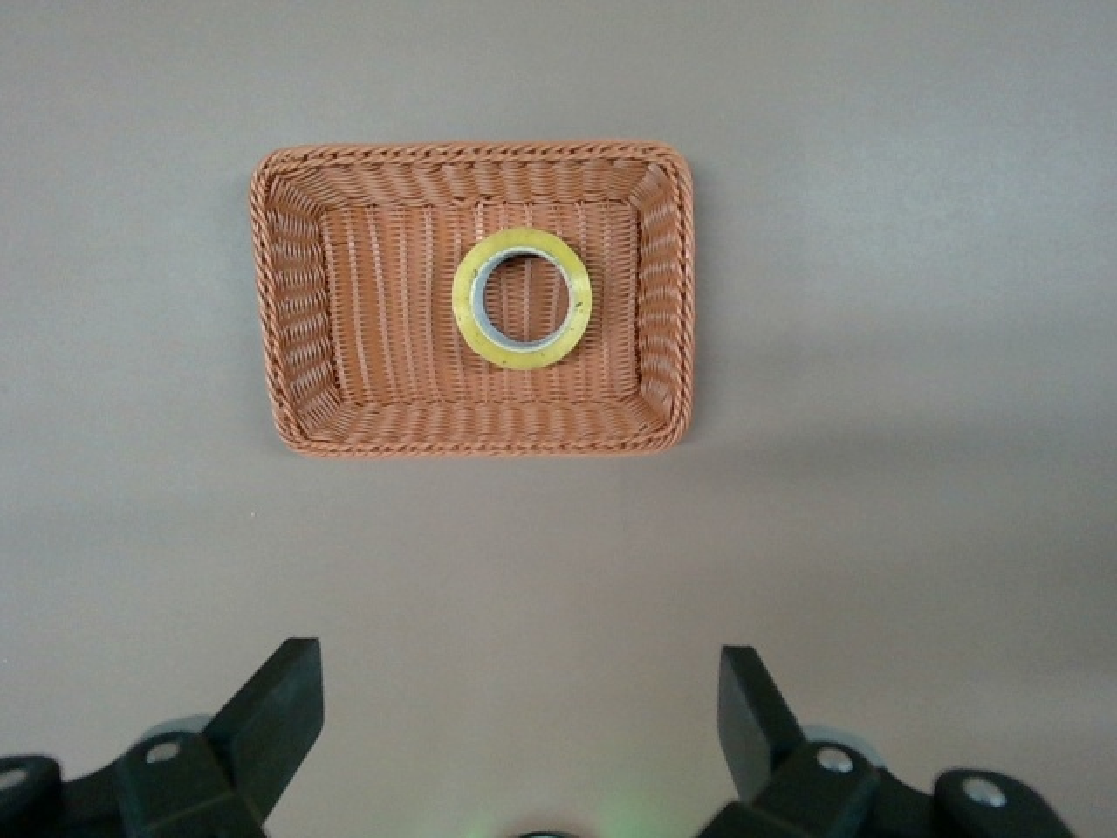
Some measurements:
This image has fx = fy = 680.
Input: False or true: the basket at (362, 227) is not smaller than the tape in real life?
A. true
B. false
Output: A
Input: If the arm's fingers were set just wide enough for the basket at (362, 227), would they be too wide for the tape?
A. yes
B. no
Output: A
